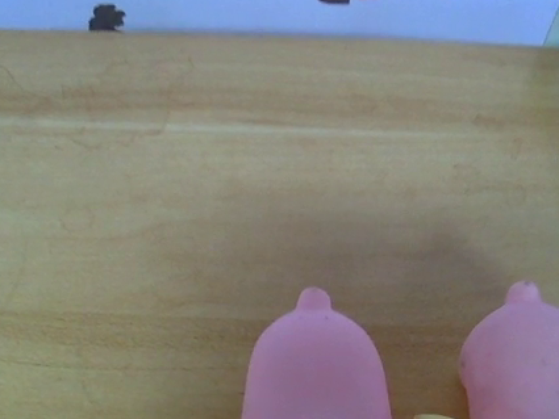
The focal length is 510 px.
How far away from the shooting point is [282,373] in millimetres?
84

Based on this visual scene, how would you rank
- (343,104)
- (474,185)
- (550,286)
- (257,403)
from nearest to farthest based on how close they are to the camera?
(257,403), (550,286), (474,185), (343,104)

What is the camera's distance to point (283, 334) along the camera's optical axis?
0.302ft

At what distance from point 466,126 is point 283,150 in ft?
0.20

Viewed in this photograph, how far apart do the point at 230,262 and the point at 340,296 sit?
0.103ft

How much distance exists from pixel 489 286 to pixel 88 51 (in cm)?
16.5

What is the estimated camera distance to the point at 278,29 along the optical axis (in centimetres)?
40.1

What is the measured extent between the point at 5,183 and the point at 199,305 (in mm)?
76

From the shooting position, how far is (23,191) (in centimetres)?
15.8

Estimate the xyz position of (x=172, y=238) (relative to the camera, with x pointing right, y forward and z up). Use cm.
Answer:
(-3.0, 14.6, -0.8)

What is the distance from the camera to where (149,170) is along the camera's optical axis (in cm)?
16.2

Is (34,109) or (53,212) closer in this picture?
(53,212)

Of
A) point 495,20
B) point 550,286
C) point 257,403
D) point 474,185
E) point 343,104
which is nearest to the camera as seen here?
point 257,403

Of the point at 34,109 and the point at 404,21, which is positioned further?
the point at 404,21

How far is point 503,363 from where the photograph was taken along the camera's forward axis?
9.9 centimetres

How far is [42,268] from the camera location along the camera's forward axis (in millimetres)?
141

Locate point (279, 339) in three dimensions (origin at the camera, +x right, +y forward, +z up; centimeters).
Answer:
(0.0, 9.1, -2.3)

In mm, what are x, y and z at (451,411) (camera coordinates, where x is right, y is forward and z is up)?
(40, 114, -47)

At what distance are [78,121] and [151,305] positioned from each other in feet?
0.26

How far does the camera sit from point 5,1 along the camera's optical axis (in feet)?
1.31

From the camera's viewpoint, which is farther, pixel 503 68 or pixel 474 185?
pixel 503 68

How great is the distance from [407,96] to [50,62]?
132 millimetres

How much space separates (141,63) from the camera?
195 millimetres
